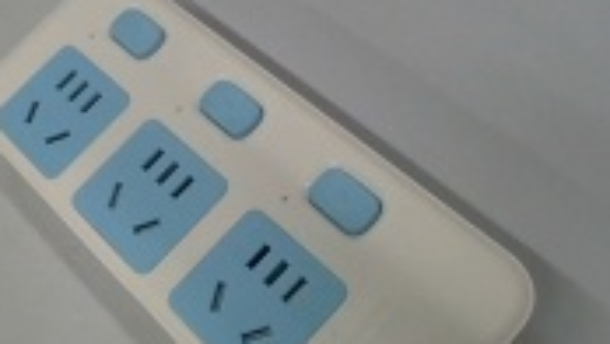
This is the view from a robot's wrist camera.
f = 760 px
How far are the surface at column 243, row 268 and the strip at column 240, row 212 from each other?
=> 1.5 cm.
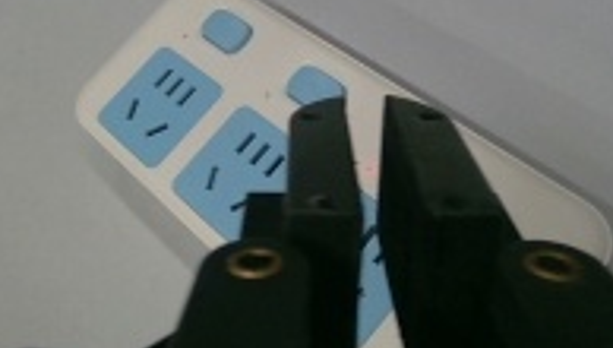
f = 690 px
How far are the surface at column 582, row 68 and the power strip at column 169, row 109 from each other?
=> 13.1 cm.
